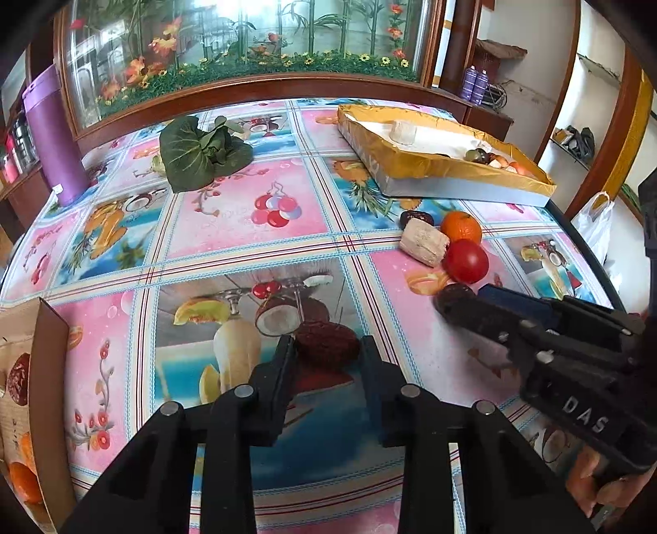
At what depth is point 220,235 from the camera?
6.85 inches

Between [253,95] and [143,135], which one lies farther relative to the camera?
[253,95]

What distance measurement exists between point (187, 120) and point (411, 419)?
0.282m

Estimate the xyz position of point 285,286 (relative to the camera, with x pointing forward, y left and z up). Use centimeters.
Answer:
(15.1, 2.5, -0.6)

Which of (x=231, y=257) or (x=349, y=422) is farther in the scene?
(x=231, y=257)

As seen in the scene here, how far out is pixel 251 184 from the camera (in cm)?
21.7

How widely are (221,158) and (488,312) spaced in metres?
0.267

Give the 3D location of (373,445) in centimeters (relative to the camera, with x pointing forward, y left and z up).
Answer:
(9.9, -2.2, -8.0)

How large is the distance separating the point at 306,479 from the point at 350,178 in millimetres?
238

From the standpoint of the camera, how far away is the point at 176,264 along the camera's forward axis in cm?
15.5

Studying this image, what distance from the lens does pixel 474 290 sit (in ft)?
0.526

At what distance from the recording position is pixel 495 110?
0.981 m

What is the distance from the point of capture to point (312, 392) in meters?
0.114

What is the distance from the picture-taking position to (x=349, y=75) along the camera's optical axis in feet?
2.855

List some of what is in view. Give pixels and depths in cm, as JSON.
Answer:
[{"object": "red date", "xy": [327, 343], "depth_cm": 11.4}]

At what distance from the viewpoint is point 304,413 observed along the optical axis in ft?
0.355

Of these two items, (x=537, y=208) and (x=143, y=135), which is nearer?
(x=537, y=208)

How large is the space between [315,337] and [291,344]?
0.039ft
